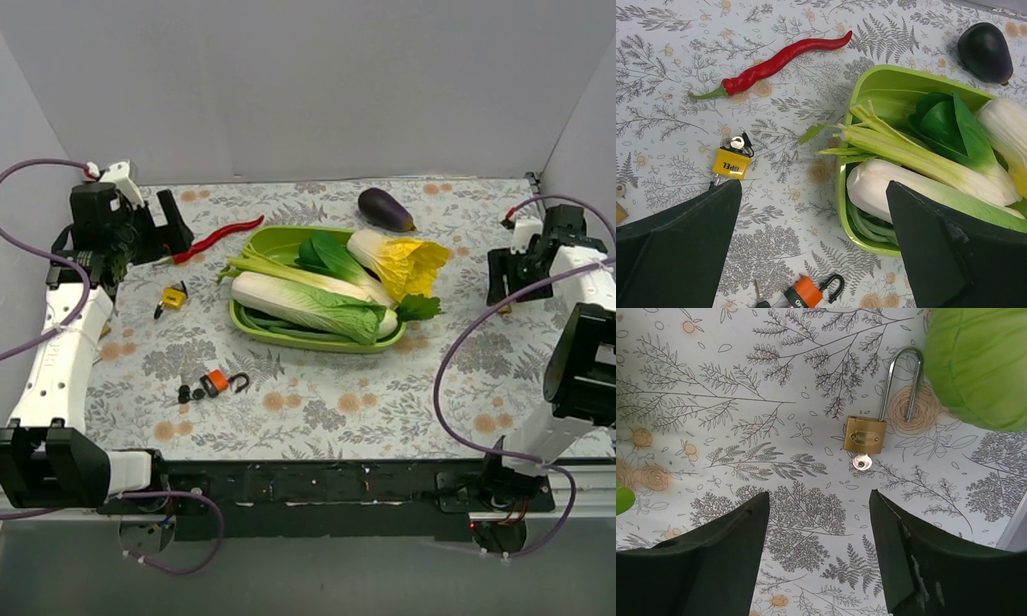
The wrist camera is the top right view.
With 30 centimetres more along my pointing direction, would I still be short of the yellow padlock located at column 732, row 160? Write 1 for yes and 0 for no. 0
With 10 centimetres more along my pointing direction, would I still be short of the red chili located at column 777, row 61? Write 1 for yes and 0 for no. 1
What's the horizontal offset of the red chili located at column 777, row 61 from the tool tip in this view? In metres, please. left by 0.062
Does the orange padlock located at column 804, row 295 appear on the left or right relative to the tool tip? left
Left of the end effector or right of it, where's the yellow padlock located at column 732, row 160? left
